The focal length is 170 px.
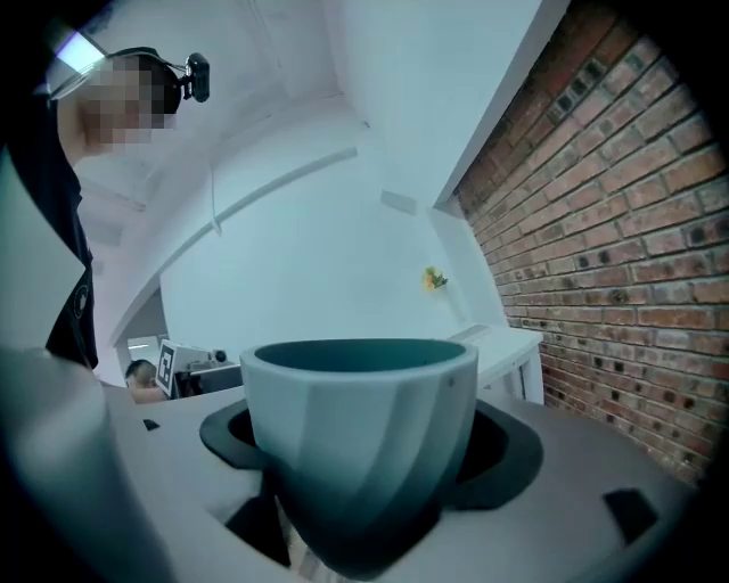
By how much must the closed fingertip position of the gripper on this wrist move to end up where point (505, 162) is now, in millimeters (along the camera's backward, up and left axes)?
(-336, 543, -532)

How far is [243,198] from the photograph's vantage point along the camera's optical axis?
105.9cm

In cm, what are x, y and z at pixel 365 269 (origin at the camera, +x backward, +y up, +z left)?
(-102.1, 14.0, 0.0)

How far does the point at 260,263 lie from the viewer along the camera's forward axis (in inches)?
41.82

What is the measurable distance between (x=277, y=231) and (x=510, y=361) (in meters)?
1.38

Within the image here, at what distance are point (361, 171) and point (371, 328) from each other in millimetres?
1074

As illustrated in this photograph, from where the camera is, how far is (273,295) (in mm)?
1040

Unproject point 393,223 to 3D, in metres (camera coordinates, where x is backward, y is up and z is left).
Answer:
(-1.035, 0.436, -0.180)

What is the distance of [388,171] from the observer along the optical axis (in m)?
0.99

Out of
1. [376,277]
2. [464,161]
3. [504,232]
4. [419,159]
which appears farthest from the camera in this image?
[376,277]

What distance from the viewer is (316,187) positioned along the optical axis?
107.7 cm

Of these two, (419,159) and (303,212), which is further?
(303,212)

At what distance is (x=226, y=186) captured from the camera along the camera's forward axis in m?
1.08

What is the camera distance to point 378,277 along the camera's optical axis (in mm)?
1012

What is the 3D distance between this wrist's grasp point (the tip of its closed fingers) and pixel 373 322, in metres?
0.89

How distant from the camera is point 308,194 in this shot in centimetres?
107.6

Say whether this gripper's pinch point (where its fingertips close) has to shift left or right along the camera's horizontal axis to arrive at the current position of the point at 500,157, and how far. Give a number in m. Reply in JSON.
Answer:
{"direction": "right", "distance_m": 0.522}

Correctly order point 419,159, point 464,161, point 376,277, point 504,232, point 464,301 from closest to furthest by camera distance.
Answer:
1. point 464,161
2. point 504,232
3. point 419,159
4. point 464,301
5. point 376,277

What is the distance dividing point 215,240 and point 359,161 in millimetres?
1283

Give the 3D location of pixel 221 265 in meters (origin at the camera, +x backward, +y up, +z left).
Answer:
(-1.082, 0.205, 1.097)

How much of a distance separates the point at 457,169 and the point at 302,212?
3.116 ft

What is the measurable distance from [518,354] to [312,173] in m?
1.52

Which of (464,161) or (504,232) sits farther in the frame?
(504,232)

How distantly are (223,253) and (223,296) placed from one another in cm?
33.5

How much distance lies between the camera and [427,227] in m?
0.94

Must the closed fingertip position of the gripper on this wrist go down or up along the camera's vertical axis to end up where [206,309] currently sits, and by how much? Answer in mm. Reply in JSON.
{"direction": "down", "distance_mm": 78}

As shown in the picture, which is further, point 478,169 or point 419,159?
point 419,159
